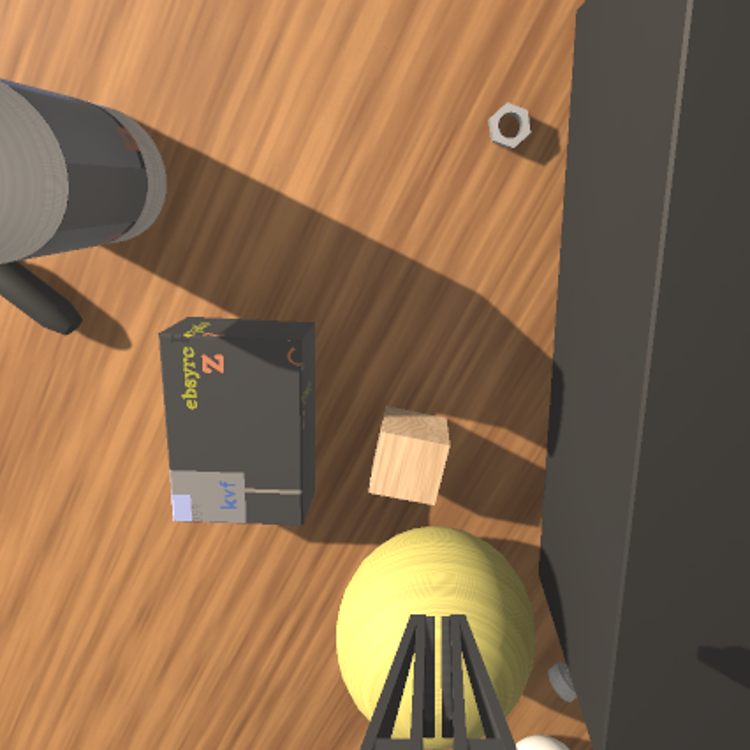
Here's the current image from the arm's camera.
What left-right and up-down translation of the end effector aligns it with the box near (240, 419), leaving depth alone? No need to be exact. 69mm to the left; 2mm up.
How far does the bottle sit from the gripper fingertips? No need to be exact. 135mm.
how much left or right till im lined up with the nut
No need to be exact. 28mm to the right.
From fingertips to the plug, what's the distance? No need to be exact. 184mm.
